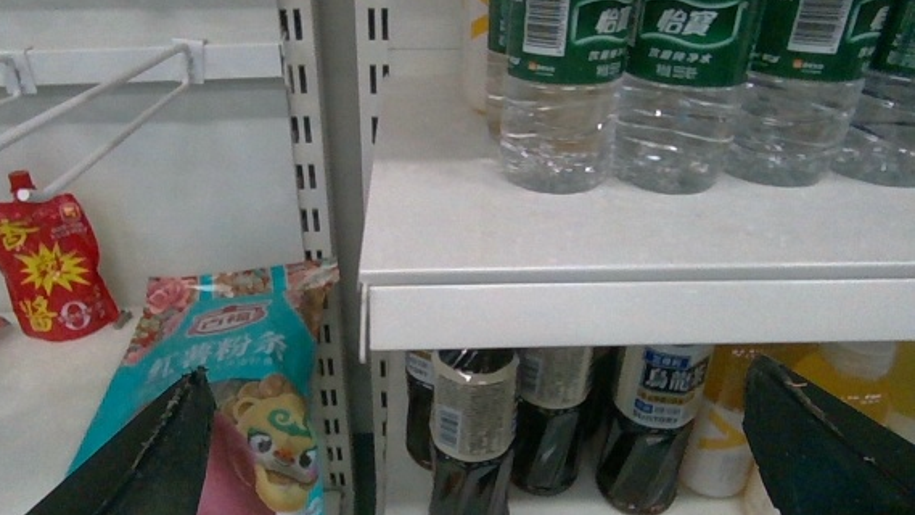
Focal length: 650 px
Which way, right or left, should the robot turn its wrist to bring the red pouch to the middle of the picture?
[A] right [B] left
[B] left
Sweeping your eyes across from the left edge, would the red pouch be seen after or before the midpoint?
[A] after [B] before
[B] before
